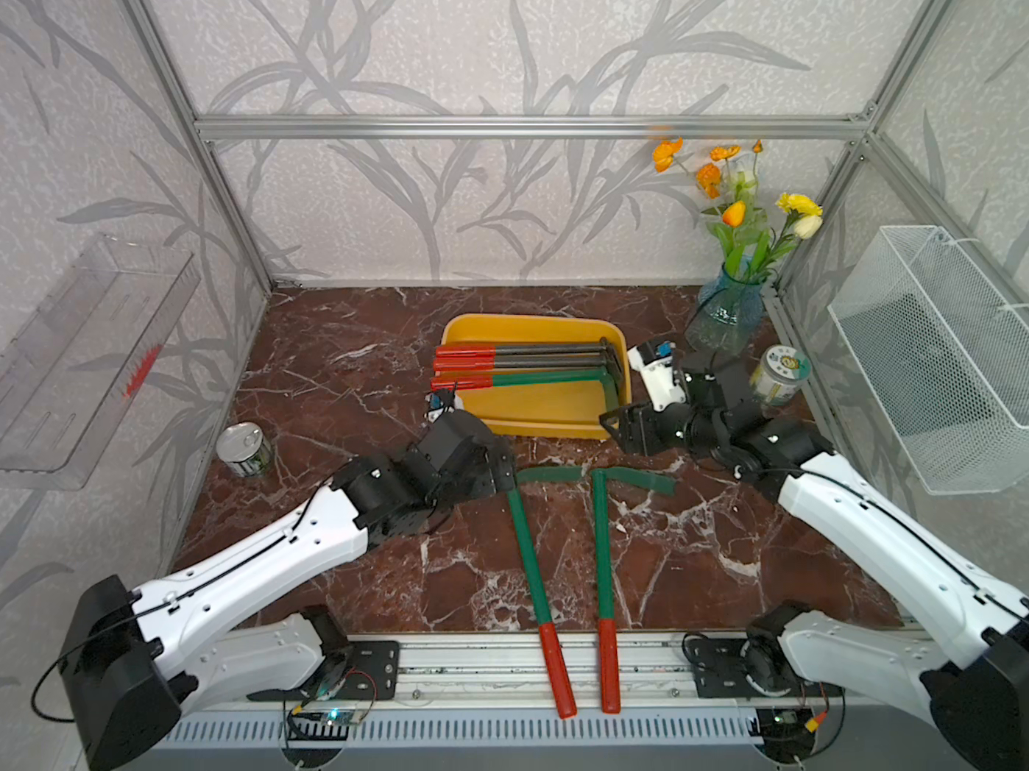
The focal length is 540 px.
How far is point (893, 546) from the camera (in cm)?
45.9
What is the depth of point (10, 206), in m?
0.633
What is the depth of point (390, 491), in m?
0.530
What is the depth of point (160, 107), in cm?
89.9
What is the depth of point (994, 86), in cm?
75.0
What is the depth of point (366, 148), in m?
1.017
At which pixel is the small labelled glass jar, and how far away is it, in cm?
(777, 376), 97.6 cm
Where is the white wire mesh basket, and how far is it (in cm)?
(988, 418), 61.4 cm
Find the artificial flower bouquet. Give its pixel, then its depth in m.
(751, 243), 0.966 m
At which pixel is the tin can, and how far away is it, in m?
(242, 446), 0.919 m
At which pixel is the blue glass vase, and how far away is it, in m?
(726, 315), 1.019 m
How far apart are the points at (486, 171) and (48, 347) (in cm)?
73.8
